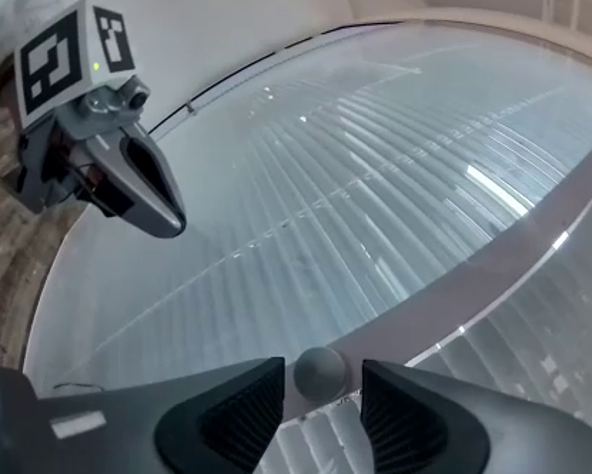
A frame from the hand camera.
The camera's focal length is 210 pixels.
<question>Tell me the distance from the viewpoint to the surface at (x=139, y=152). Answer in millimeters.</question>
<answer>180</answer>
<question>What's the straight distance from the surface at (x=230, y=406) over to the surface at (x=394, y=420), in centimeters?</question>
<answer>5.8</answer>
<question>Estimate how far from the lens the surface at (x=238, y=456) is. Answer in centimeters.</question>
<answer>5.6</answer>
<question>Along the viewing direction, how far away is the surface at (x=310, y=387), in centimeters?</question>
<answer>9.9</answer>
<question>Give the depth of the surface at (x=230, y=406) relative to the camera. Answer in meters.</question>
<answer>0.058</answer>
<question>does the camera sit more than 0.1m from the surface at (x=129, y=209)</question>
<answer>Yes.</answer>
